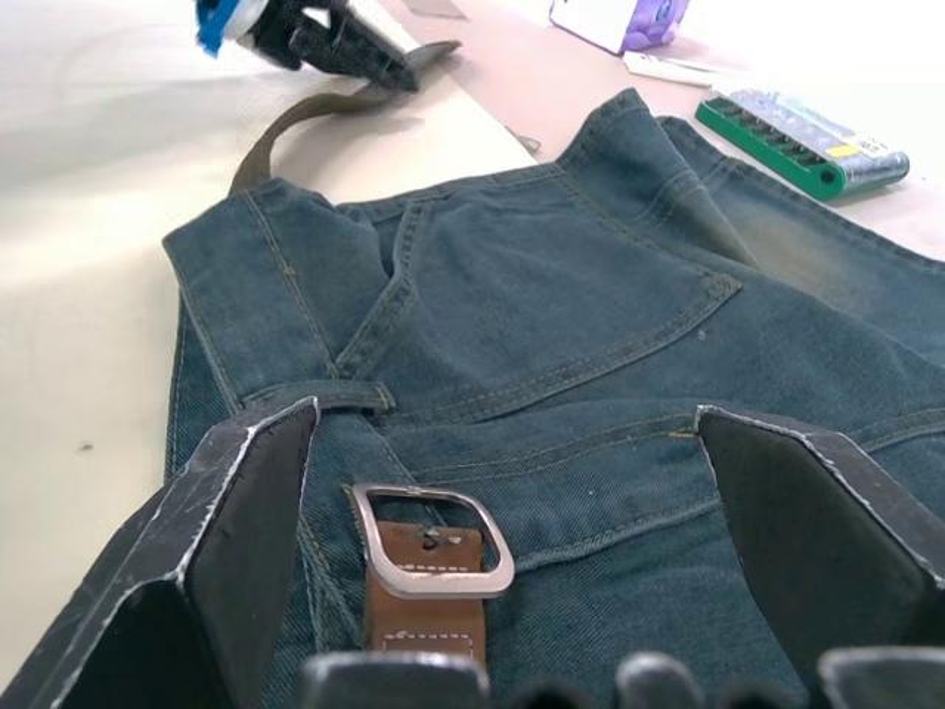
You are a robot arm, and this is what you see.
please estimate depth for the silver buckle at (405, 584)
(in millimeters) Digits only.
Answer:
139
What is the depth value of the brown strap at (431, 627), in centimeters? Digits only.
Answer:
14.1
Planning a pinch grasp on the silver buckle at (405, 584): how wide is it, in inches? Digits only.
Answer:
1.5
